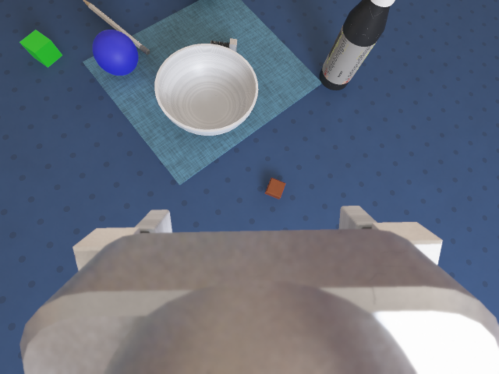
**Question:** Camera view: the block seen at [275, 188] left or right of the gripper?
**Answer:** right

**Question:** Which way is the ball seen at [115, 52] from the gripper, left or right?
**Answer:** left

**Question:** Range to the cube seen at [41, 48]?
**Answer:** approximately 364 millimeters

